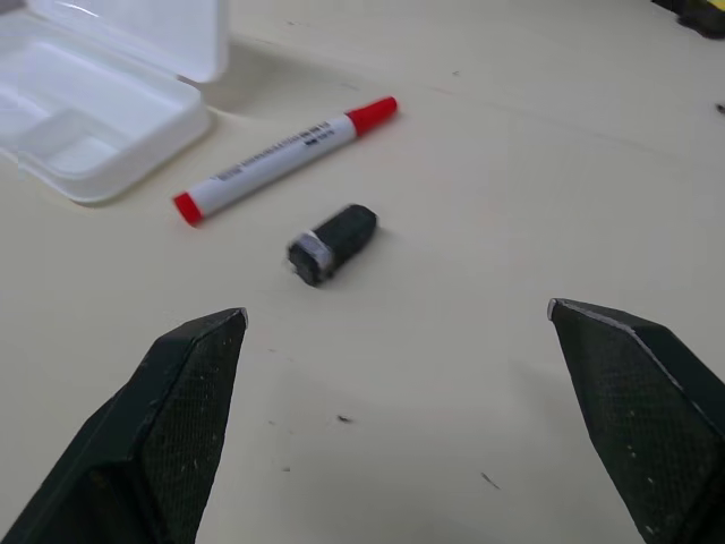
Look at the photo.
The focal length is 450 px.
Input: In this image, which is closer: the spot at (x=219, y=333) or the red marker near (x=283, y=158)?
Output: the spot at (x=219, y=333)
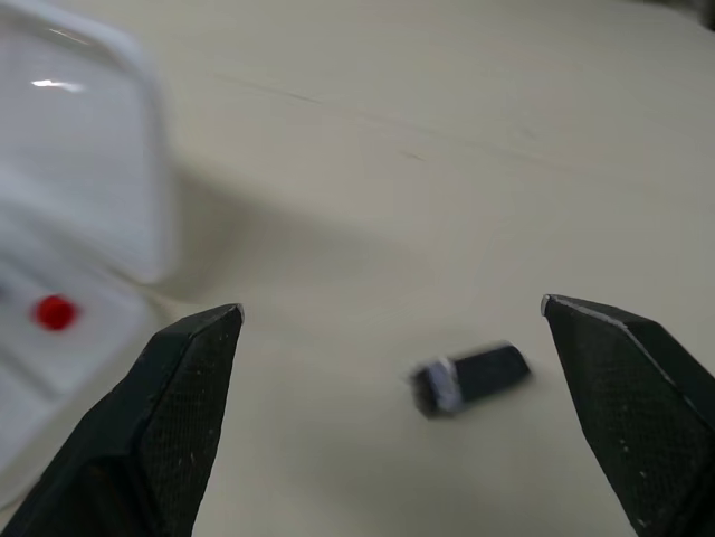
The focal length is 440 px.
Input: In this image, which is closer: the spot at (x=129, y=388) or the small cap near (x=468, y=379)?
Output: the spot at (x=129, y=388)
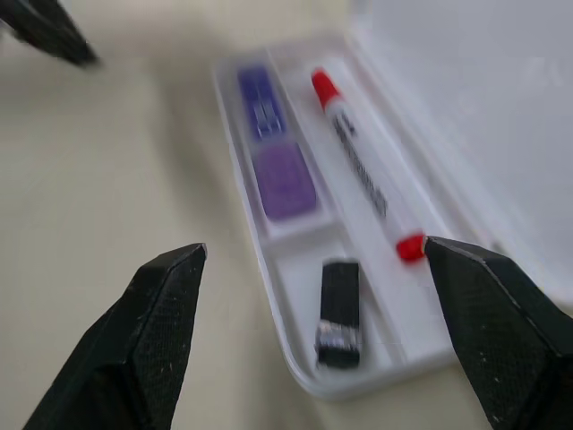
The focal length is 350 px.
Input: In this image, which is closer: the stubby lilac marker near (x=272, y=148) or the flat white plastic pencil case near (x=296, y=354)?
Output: the flat white plastic pencil case
